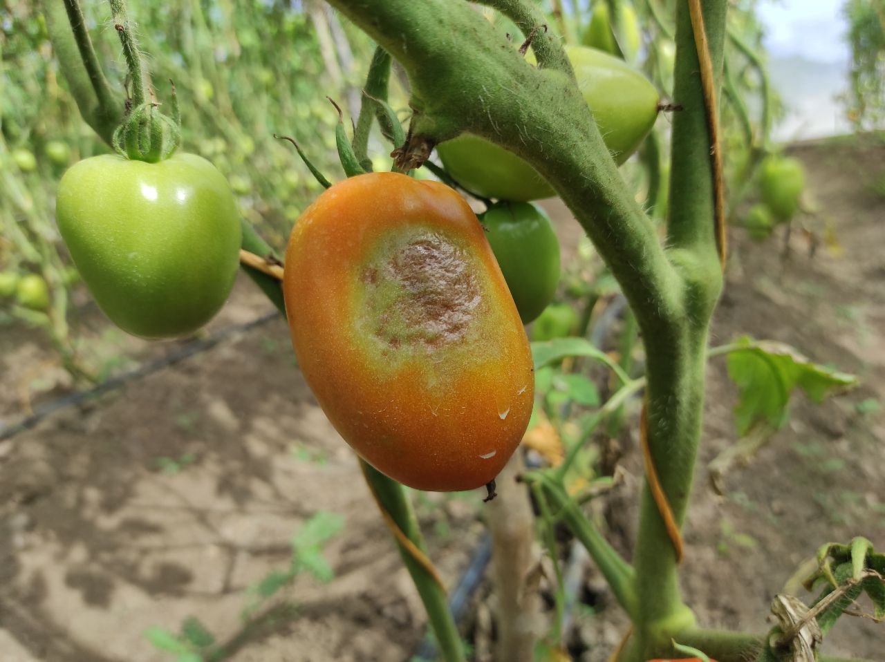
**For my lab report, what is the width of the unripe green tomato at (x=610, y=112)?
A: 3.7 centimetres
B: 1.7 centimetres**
A

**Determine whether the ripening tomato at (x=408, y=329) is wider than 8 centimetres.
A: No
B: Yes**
A

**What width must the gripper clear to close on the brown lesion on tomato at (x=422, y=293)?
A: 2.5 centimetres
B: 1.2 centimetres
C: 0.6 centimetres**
A

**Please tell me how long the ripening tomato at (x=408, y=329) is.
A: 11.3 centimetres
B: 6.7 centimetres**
B

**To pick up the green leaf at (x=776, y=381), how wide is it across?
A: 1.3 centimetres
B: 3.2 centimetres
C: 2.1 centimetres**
B

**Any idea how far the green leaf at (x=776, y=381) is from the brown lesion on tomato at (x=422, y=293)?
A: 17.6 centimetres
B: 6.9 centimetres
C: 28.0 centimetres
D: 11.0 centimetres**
A

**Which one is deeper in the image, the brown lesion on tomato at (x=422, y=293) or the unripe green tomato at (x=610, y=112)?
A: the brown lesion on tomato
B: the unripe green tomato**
B

